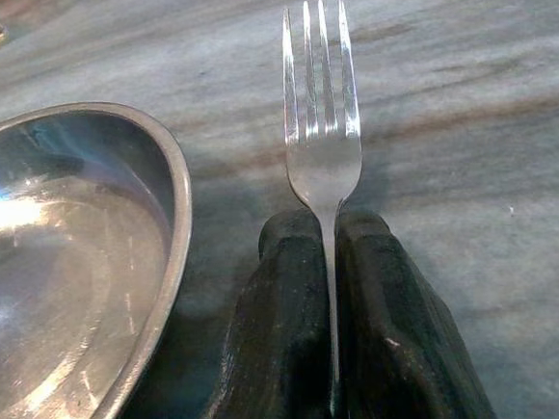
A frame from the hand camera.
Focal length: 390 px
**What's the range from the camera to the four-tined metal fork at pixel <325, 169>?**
It's about 12.3 centimetres away.

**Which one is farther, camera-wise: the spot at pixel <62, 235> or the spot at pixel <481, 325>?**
The spot at pixel <62, 235> is further.

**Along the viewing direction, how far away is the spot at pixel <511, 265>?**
Around 9.2 centimetres.

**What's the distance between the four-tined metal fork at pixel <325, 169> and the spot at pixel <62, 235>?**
9.5 centimetres

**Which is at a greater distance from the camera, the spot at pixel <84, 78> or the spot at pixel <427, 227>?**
Probably the spot at pixel <84, 78>.

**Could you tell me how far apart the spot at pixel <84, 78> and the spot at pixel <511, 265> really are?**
Roughly 23.4 centimetres in a straight line.

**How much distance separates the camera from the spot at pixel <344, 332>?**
Roughly 7.2 centimetres from the viewpoint.

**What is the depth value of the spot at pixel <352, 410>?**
Roughly 6.9 centimetres from the viewpoint.

